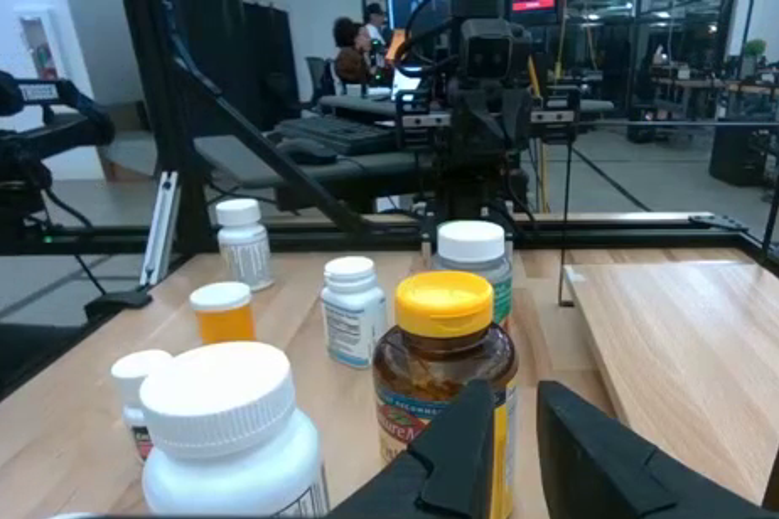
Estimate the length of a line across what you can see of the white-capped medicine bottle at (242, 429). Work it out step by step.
True size ≈ 5.7 cm
Endpoints: (151, 431), (315, 428)
Size in pixels = √((315 − 151)² + (431 − 428)²) = 164 px
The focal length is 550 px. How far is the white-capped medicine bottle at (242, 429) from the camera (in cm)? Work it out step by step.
Distance from the camera = focal length × true size ÷ size in pixels = 550 × 5.7 ÷ 164 = 19.1 cm
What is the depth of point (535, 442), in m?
0.37
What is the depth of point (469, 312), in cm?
23.6
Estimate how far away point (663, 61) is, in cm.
424.0
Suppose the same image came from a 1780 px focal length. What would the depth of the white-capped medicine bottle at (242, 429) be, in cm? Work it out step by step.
Distance from the camera = focal length × true size ÷ size in pixels = 1780 × 5.7 ÷ 164 = 61.9 cm
